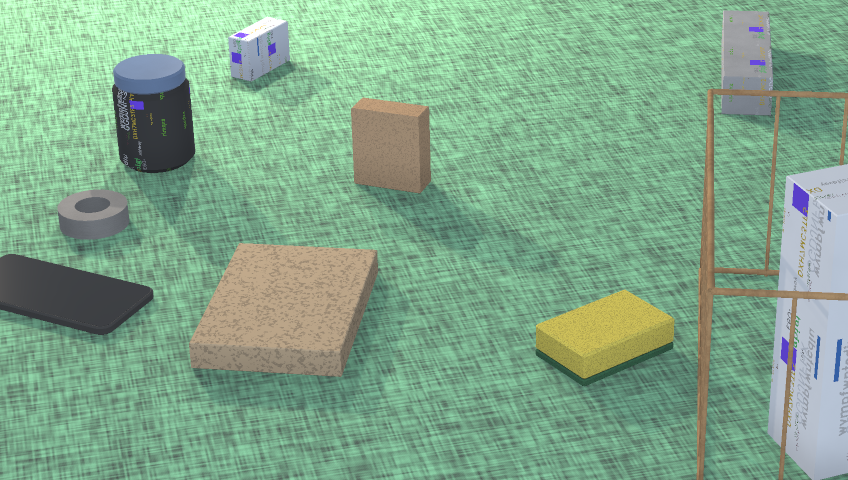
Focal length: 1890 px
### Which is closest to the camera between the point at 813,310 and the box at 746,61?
The point at 813,310, I think.

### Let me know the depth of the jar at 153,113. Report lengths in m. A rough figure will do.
Close to 1.8 meters.

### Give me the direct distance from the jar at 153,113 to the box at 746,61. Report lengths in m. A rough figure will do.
My estimate is 0.6 meters.

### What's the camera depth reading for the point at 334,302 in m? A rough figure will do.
Close to 1.5 meters.

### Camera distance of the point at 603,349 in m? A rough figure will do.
Roughly 1.4 meters from the viewpoint.

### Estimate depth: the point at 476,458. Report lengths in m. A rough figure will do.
Its depth is about 1.4 meters.

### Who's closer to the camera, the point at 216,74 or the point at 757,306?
The closer one is the point at 757,306.

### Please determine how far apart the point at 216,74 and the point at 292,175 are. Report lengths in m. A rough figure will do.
I'd say 0.3 meters.

